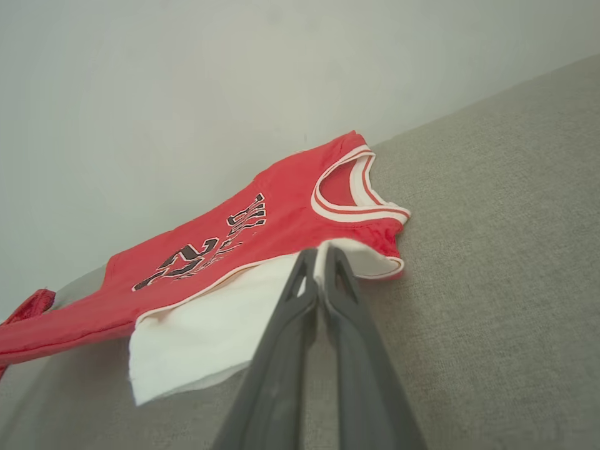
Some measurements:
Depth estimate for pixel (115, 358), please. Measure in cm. Pixel (115, 358) sits about 29.8cm away.
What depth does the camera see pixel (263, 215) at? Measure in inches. The depth is 12.9in.
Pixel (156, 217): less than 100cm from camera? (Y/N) Y
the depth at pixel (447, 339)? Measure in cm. 15.6cm.
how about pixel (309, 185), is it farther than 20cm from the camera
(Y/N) Y
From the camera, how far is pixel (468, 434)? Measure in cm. It's roughly 12.5cm from the lens.
